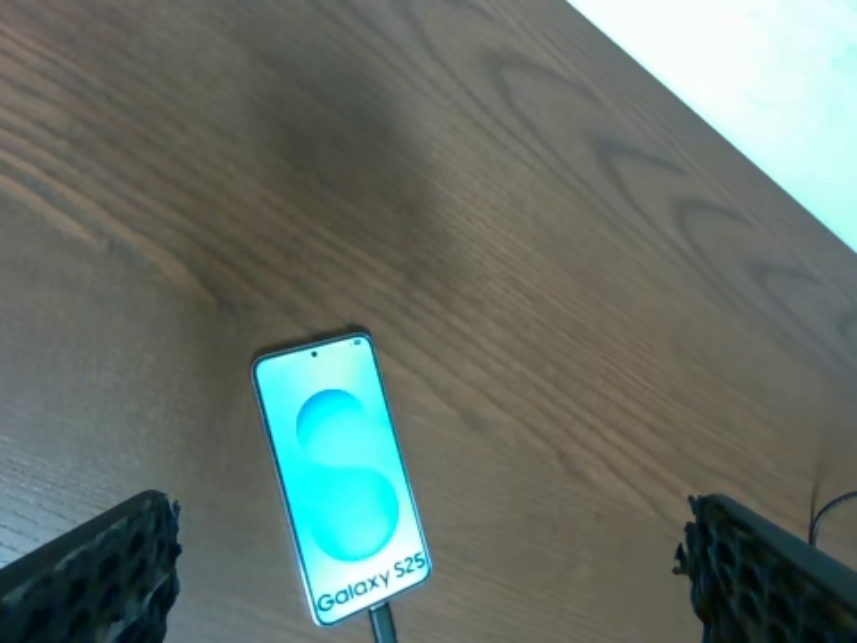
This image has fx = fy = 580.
[request] How far is it, along the gripper's heading, from the fingertips to the phone in cm? Answer in JSON.
[reply] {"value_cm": 17.6}
[request] Is the phone found on the right side of the jaws from the camera's view? Answer in JSON.
[reply] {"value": false}
